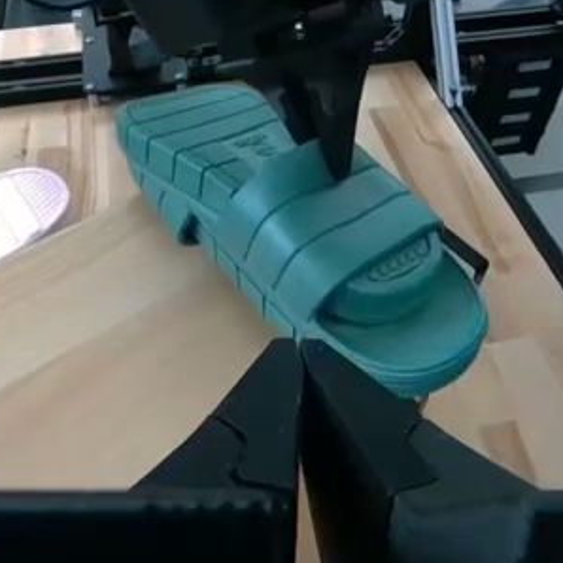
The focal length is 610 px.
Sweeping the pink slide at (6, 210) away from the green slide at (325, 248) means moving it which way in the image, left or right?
left

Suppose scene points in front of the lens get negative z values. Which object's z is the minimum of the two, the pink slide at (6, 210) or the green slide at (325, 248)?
the pink slide

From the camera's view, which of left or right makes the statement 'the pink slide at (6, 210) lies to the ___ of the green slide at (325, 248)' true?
left

